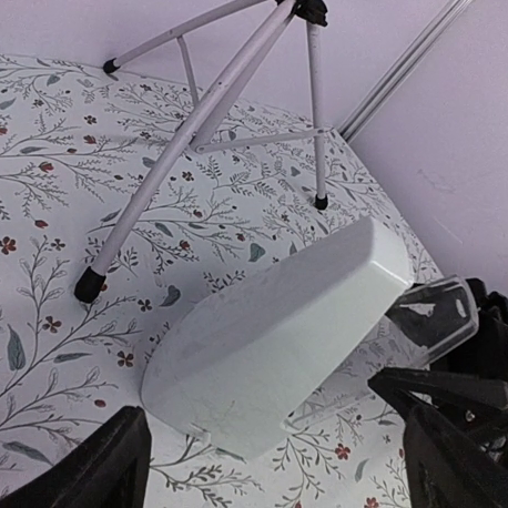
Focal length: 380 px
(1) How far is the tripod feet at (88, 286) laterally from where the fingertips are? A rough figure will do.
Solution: 0.14 meters left.
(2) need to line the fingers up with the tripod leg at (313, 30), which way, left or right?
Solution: Right.
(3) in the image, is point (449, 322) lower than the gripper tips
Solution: No.
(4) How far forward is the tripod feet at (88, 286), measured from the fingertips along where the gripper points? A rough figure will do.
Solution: 0.16 meters.
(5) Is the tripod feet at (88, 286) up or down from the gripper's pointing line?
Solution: Down.
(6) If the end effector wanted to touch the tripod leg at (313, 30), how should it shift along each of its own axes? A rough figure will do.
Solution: 0.03 meters right, 0.13 meters up, 0.33 meters forward.
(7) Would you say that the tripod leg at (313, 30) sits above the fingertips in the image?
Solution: Yes.
